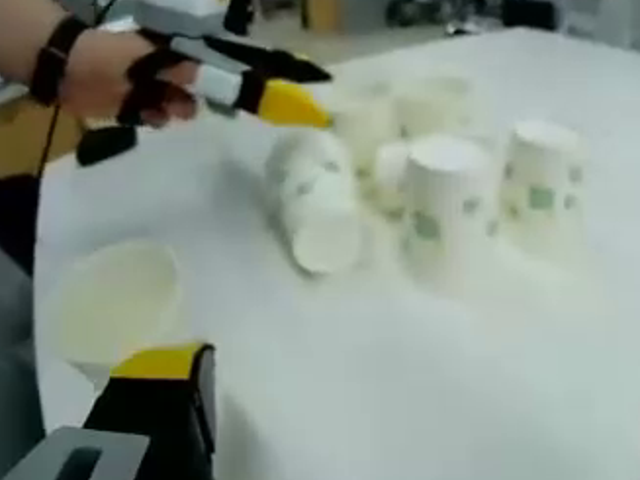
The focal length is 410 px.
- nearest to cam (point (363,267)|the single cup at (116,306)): single cup at (116,306)
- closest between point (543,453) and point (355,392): point (543,453)
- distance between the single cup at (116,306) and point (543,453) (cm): 20.4
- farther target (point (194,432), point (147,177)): point (147,177)
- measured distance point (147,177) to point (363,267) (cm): 29.0
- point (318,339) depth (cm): 24.0
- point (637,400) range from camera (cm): 15.8
